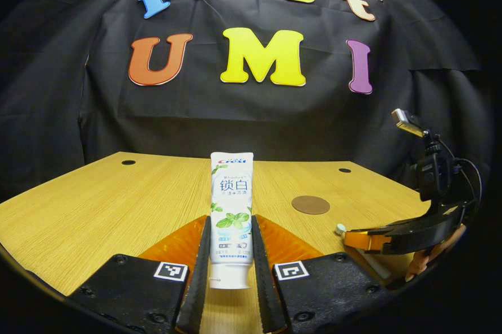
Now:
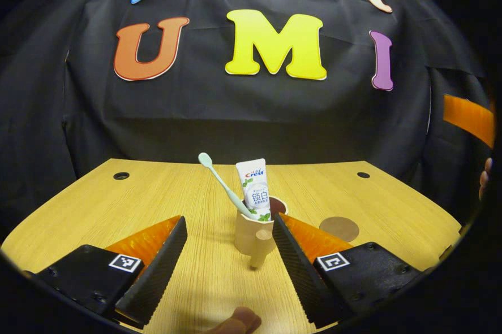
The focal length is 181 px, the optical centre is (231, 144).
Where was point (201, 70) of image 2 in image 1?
[201, 79]
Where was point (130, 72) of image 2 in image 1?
[142, 78]
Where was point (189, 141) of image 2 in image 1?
[188, 137]
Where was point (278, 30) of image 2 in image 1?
[265, 45]
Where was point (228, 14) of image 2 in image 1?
[224, 32]
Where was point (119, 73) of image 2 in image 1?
[133, 78]
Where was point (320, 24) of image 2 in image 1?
[301, 37]
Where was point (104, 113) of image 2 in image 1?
[118, 111]
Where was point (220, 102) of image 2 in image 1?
[215, 105]
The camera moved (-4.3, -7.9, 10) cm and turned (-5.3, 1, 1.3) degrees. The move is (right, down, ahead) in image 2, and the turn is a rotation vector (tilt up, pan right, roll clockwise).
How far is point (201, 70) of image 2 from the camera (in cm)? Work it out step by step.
Match in image 1: (201, 79)
Lens distortion: too large to triangulate
Depth by eye ≈ 52.2 cm
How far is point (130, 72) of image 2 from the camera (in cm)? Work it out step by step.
Match in image 1: (142, 78)
Lens distortion: too large to triangulate
Depth by eye ≈ 50.4 cm
